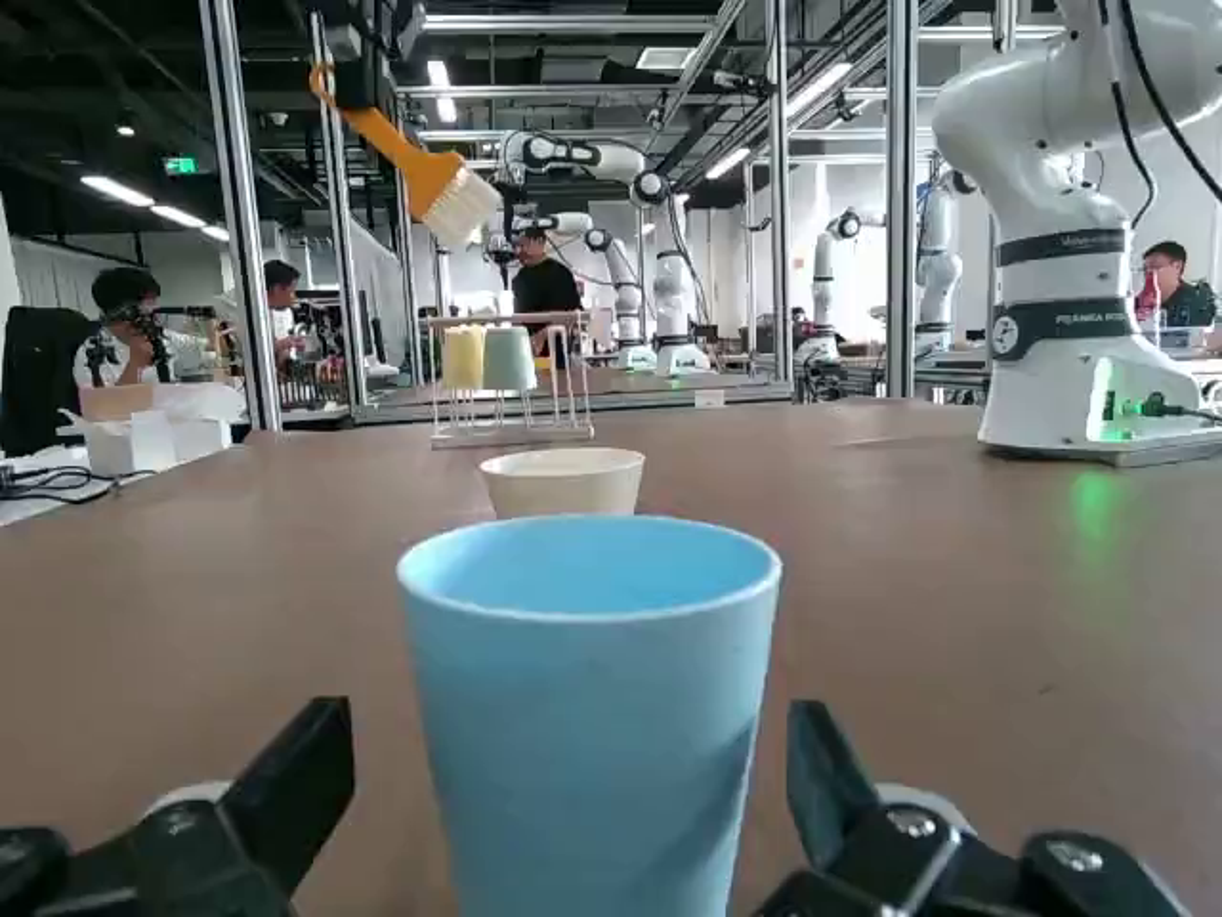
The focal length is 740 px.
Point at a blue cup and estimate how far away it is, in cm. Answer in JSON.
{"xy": [592, 648], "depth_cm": 11.7}
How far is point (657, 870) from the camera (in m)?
0.129
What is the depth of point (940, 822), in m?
0.095
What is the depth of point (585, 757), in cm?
12.1
